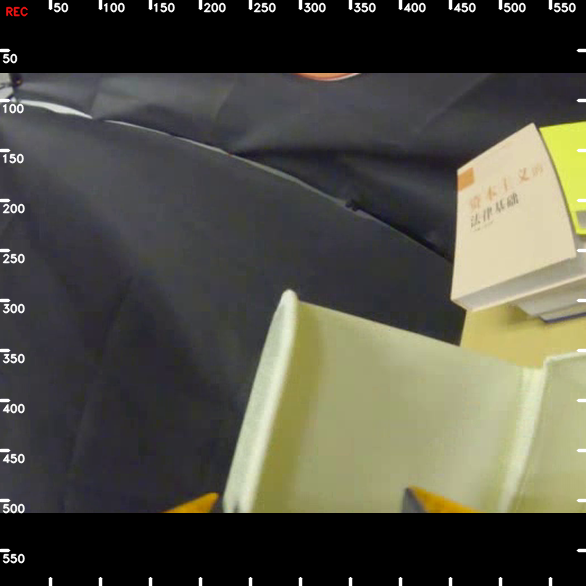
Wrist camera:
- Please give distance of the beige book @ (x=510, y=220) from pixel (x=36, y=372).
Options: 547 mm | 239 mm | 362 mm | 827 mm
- 827 mm
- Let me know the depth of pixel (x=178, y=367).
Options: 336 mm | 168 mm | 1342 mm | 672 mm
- 672 mm
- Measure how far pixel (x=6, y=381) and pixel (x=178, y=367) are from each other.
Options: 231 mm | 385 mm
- 385 mm
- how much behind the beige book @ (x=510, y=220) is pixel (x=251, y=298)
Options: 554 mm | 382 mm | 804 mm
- 382 mm
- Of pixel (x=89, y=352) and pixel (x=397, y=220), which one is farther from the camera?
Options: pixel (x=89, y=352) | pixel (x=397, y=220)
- pixel (x=397, y=220)
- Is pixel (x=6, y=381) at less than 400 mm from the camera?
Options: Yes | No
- No
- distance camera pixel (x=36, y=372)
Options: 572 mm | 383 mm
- 572 mm
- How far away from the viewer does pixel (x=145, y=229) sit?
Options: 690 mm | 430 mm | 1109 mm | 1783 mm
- 690 mm
